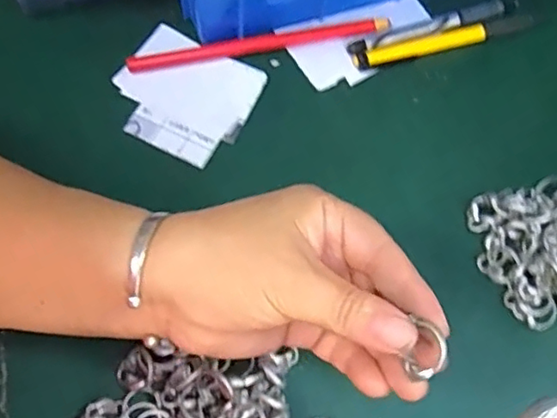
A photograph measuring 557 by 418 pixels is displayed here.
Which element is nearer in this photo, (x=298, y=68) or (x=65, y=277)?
(x=65, y=277)

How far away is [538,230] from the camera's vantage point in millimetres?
325

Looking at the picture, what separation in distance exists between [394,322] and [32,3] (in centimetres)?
30.2

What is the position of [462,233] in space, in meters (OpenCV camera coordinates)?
(0.106, 0.014, 0.345)

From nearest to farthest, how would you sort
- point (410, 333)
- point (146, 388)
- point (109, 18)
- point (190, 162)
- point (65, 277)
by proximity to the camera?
1. point (410, 333)
2. point (65, 277)
3. point (146, 388)
4. point (190, 162)
5. point (109, 18)

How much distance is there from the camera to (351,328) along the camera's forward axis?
0.746ft

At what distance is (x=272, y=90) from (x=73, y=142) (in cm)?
12.5

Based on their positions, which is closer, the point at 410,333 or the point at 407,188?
the point at 410,333

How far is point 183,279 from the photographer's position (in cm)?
23.0

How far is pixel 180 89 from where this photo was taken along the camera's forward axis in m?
0.372

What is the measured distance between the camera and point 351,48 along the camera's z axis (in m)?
0.384

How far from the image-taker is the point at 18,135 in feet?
1.188

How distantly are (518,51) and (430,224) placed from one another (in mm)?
138

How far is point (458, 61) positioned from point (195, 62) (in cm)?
16.9

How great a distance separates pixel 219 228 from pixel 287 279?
0.114 feet

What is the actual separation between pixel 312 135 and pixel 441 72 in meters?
0.096

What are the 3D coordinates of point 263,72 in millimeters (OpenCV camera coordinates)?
(-9, -85, 379)

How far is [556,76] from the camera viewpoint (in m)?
0.389

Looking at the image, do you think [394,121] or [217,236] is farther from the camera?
[394,121]

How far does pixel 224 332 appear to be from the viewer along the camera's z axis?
0.784ft

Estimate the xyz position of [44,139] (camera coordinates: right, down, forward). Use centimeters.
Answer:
(-14.2, -4.2, 36.4)

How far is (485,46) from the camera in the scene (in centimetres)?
39.3

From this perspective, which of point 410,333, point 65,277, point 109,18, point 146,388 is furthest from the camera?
point 109,18
